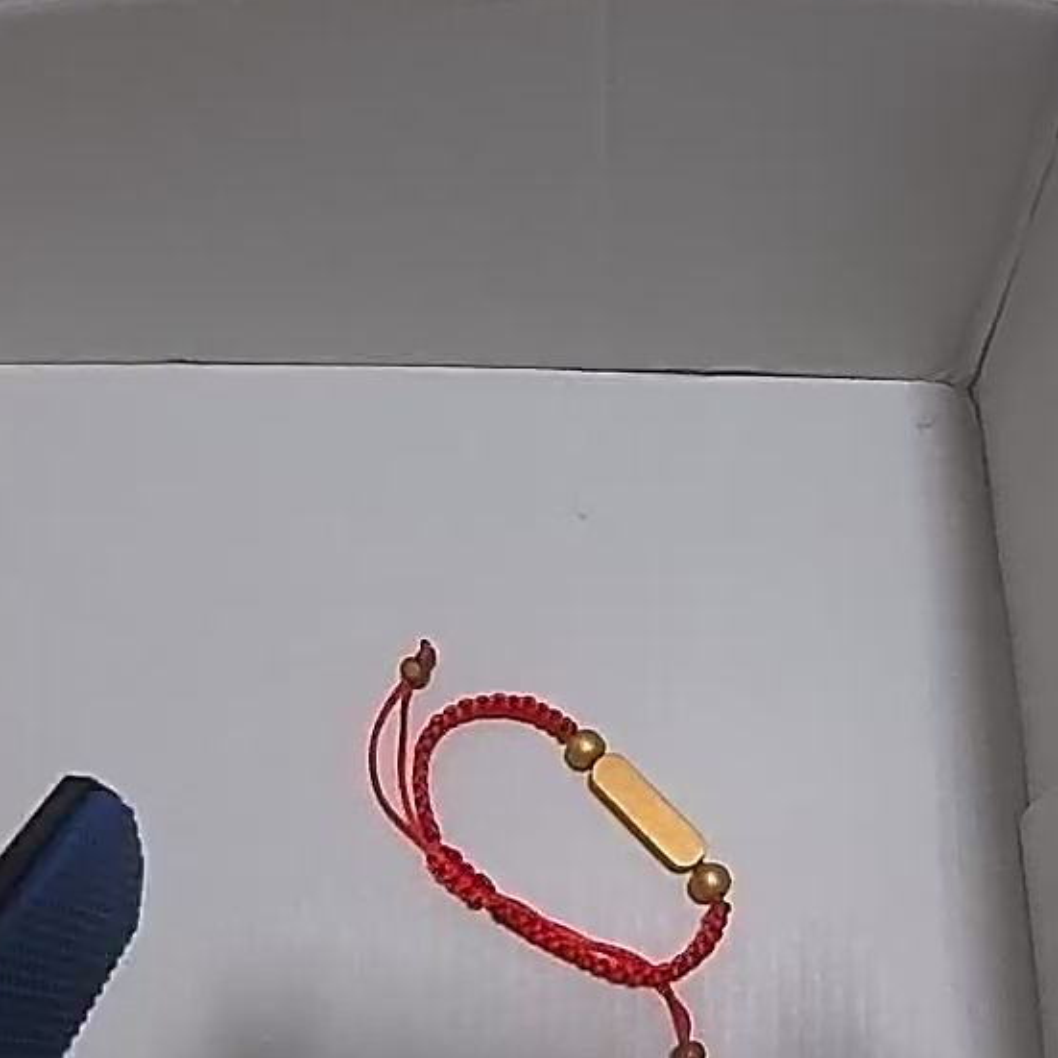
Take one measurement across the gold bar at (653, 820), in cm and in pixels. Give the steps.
Actual size ~ 2.9 cm
Edges: (596, 763), (696, 863)
Size in pixels = sqrt((696 - 596)**2 + (863 - 763)**2) = 141 px
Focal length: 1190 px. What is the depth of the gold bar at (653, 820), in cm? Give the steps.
Distance from the camera = focal length * actual size / size in pixels = 1190 * 2.9 / 141 = 24.5 cm
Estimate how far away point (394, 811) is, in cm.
23.8
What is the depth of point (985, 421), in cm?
28.3
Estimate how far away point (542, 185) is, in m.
0.248
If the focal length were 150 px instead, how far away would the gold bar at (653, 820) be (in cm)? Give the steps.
Distance from the camera = focal length * actual size / size in pixels = 150 * 2.9 / 141 = 3.1 cm
